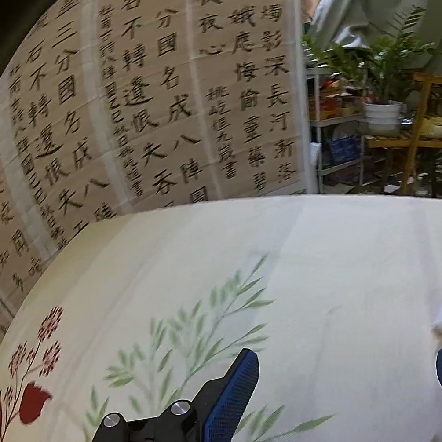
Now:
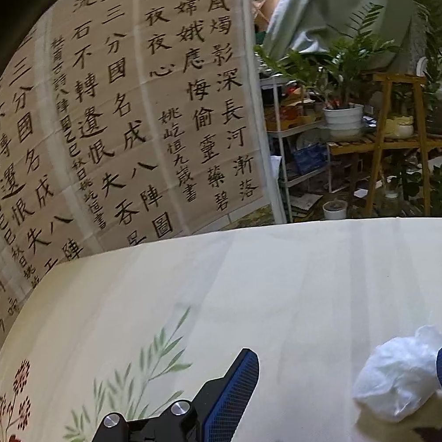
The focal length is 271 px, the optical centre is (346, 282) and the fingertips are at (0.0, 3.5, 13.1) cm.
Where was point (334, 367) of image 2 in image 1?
[414, 307]
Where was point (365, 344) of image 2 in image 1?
[438, 289]
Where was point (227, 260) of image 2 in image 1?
[301, 217]
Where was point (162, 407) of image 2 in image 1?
[239, 341]
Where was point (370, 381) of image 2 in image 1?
out of view
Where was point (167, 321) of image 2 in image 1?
[242, 265]
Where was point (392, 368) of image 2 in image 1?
out of view
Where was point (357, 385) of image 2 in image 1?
out of view
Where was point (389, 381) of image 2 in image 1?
out of view
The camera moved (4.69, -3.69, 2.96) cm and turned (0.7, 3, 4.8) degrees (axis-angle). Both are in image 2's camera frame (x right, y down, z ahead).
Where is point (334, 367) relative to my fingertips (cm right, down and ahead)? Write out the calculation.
In image 1: (414, 307)
Lens distortion: small
With the camera's turn undone = (414, 307) rotated by (-0.7, -3, -4.8) degrees = (401, 305)
Shift in x = 401 - 334 = 67 px
Pixels from centre = 401 - 346 = 55 px
Depth = (focal length * move right - pixels from centre * move ahead) / shift = (271 * 4.69 - 55 * 2.96) / 67 = (1270.99 - 162.8) / 67 = 1108.19 / 67 = 16.5 cm
Right of the camera ≈ -0.8 cm
Down from the camera ≈ 5.5 cm
From the fingertips = (right, down, depth) - fingertips = (-0.8, 5.5, 16.5) - (0.0, 3.5, 13.1) = (-0.8, 2.0, 3.4) cm
Between the fingers? no
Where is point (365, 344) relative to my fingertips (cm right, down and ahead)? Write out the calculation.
In image 1: (438, 289)
Lens distortion: small
With the camera's turn undone = (438, 289) rotated by (-0.7, -3, -4.8) degrees = (423, 285)
Shift in y = 285 - 344 = -59 px
Pixels from centre = 285 - 282 = 3 px
Depth = (focal length * move down - pixels from centre * move ahead) / shift = (271 * (-3.69) - 3 * 2.96) / (-59) = (-999.99 - 8.88) / (-59) = -1008.87 / (-59) = 17.1 cm
Right of the camera = (x - centre x) * depth / focal length = (365 - 346) * 17.1 / 271 = 1.2 cm
Down from the camera = (y - centre y) * depth / focal length = (344 - 282) * 17.1 / 271 = 3.9 cm
From the fingertips = (right, down, depth) - fingertips = (1.2, 3.9, 17.1) - (0.0, 3.5, 13.1) = (1.2, 0.4, 4.0) cm
Between the fingers? no
